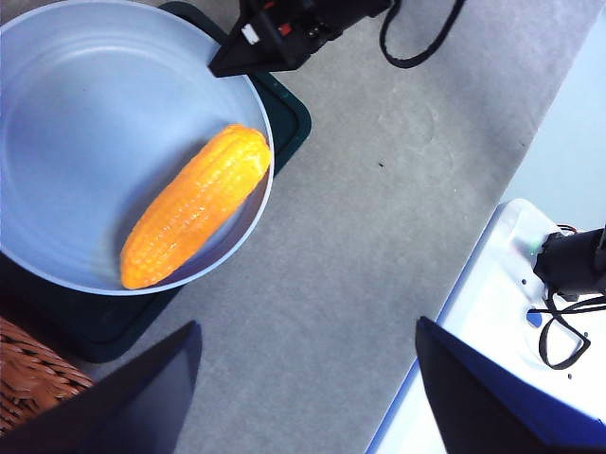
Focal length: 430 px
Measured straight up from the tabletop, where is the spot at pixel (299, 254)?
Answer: 0.0 cm
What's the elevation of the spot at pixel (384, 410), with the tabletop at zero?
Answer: 0.0 cm
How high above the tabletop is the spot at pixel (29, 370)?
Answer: 5.0 cm
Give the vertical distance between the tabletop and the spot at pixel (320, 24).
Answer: 12.2 cm
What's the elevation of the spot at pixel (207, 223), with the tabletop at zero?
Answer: 5.5 cm
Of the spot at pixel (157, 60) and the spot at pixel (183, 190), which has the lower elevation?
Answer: The spot at pixel (157, 60)
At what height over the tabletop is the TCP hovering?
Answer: 23.3 cm
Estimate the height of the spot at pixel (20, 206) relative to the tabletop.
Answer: 2.8 cm
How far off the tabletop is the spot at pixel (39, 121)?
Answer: 1.8 cm
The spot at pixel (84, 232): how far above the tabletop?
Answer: 1.6 cm
